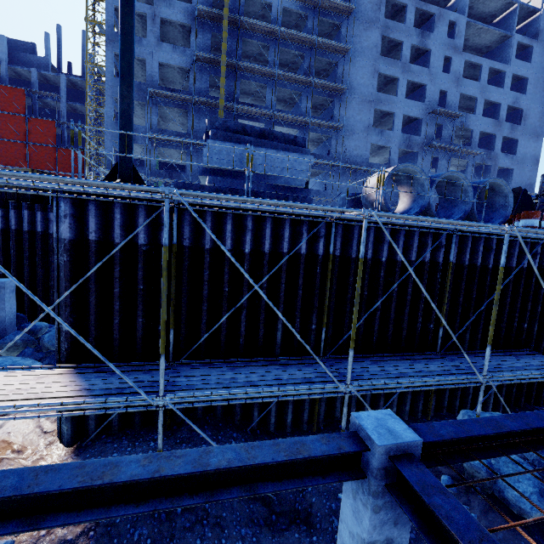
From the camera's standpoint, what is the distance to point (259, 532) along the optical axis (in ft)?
17.9

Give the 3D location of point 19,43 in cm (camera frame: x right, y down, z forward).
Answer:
(-4534, -4106, 4894)

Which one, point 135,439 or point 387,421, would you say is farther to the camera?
point 135,439

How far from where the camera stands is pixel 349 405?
8.27 metres

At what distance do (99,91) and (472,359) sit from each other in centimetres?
6474

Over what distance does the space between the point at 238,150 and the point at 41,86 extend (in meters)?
60.7

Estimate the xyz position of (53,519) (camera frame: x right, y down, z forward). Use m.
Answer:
(-2.03, 2.31, 2.54)

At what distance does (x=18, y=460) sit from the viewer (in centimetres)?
593

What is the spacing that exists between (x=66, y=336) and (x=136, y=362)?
63.9 inches

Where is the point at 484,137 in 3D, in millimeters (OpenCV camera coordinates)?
(30481, -19286, 38938)

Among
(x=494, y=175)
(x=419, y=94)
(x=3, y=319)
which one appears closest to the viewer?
(x=3, y=319)

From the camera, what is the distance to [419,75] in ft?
109

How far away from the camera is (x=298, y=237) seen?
7.29 m

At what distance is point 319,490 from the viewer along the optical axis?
20.0ft

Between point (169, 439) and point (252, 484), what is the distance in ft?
15.0

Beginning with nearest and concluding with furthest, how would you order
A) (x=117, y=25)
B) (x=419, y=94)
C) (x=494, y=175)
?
(x=117, y=25) → (x=419, y=94) → (x=494, y=175)

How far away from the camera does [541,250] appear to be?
949cm

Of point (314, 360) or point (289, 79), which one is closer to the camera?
point (314, 360)

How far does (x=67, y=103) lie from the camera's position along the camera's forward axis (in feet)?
148

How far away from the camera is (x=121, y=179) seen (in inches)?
263

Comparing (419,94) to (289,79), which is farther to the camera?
(419,94)

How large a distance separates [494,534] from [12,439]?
423 inches

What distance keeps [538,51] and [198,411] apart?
2320 inches
